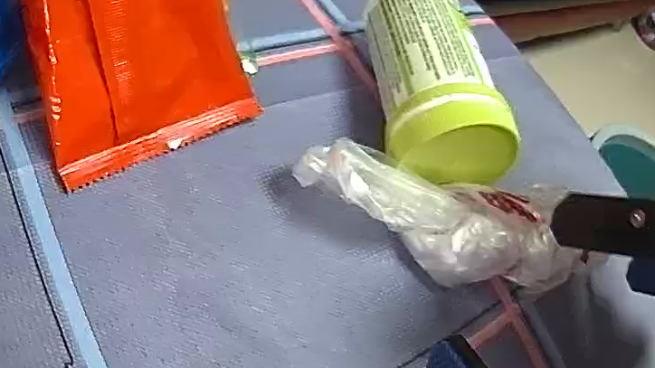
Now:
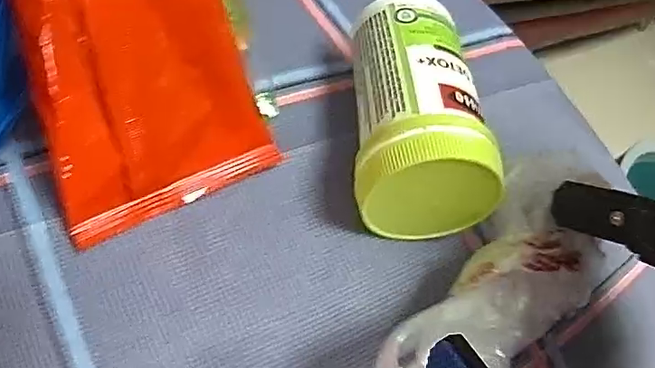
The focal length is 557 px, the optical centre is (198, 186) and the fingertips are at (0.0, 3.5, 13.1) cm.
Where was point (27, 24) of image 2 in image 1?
out of view
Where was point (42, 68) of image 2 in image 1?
[39, 11]
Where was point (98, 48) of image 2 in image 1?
out of view
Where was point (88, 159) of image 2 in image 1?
[78, 102]
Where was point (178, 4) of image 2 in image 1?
out of view
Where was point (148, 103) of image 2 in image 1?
[137, 49]
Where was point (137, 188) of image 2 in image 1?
[123, 132]
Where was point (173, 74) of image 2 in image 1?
[161, 23]
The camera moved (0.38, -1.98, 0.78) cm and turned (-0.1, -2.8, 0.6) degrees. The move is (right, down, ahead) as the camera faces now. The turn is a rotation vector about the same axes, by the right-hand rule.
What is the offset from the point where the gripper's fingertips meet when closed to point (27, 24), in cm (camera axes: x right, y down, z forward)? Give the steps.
Same point in image 1: out of view, so can't triangulate
Estimated depth: about 15.7 cm
Right of the camera: about -5.1 cm
Down from the camera: about -4.9 cm
From the fingertips = (right, down, depth) - fingertips = (-5.1, -4.9, 15.7) - (0.0, 3.5, 13.1) = (-5.1, -8.4, 2.6) cm
Is that point where the fingertips would close? no
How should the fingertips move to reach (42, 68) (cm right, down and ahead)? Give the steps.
Same point in image 1: (39, 11)
Lens distortion: too large to triangulate
Estimated depth: about 16.3 cm
Right of the camera: about -4.8 cm
Down from the camera: about -3.6 cm
From the fingertips = (right, down, depth) - fingertips = (-4.8, -3.6, 16.3) - (0.0, 3.5, 13.1) = (-4.8, -7.1, 3.2) cm
Is that point where the fingertips would close? no
